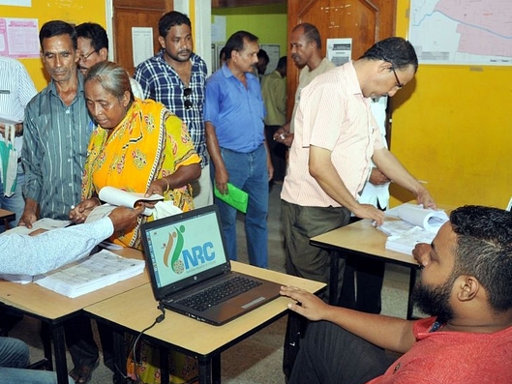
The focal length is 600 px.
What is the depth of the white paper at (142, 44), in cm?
510.2
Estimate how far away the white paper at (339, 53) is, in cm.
491.8
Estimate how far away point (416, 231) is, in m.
2.768
